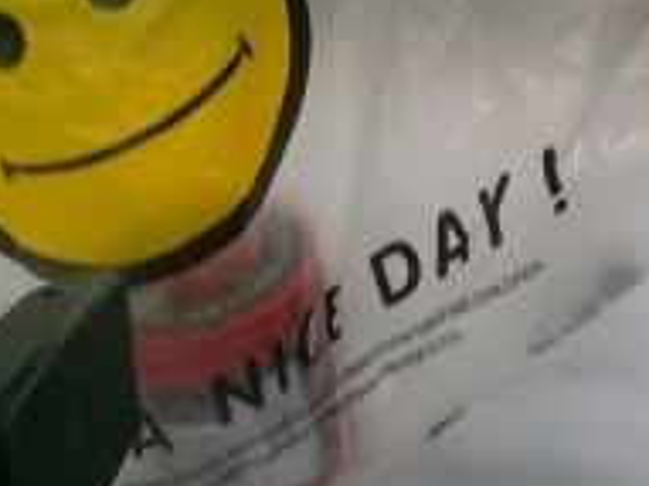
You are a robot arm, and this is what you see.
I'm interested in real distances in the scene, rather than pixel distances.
Going straight from point [188, 484] to point [45, 453] covers 11.7 cm.
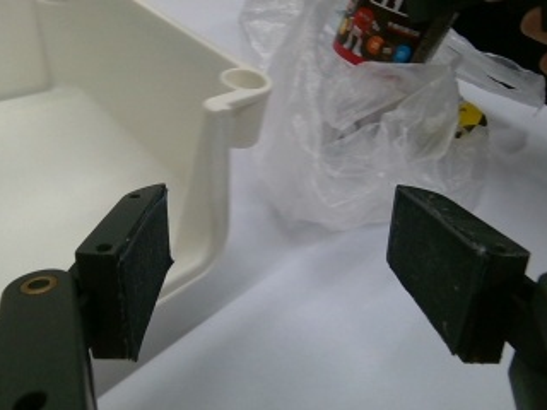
Going straight from the white tray at pixel [245, 84] to the can at pixel [385, 29] covers 13.1 cm.
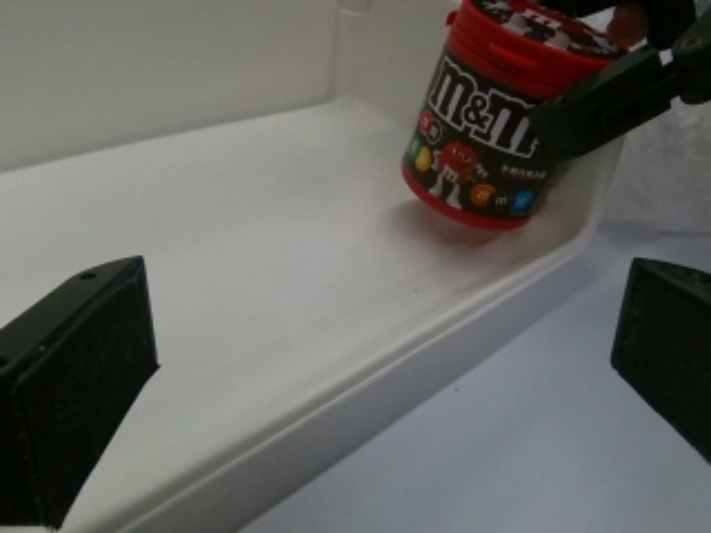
Going straight from the candy tub at pixel [489, 123] to point [178, 158] covers 16.2 cm.
